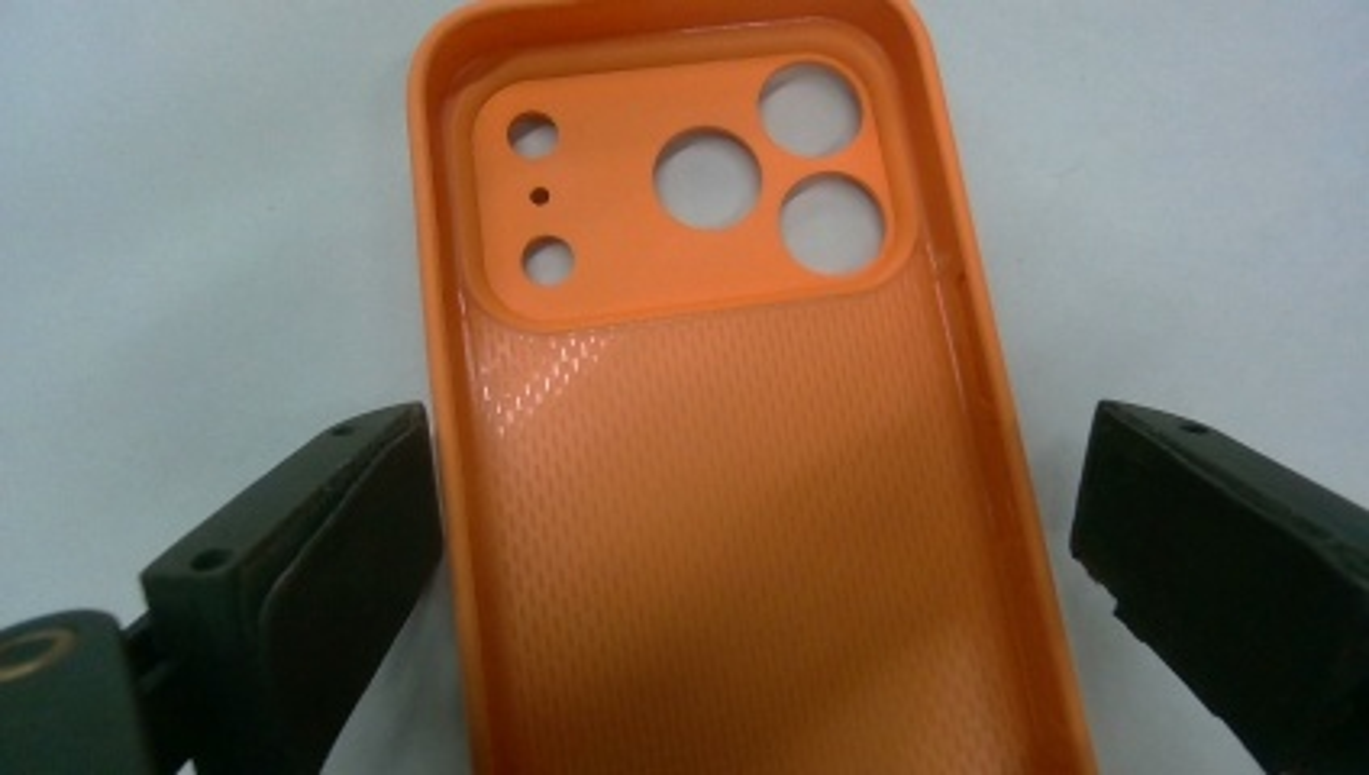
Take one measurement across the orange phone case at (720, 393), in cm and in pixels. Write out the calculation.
Physical size ~ 7.9 cm
Edge pixels: (438, 424), (1003, 364)
Size in pixels = sqrt((1003 - 438)**2 + (424 - 364)**2) = 568 px
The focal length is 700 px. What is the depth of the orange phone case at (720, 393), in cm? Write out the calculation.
Distance = focal length * physical size / size in pixels = 700 * 7.9 / 568 = 9.7 cm
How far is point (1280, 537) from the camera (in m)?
0.061
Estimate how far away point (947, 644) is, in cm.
10.0
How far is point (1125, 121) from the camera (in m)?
0.119
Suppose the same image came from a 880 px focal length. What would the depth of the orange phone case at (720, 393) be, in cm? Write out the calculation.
Distance = focal length * physical size / size in pixels = 880 * 7.9 / 568 = 12.2 cm
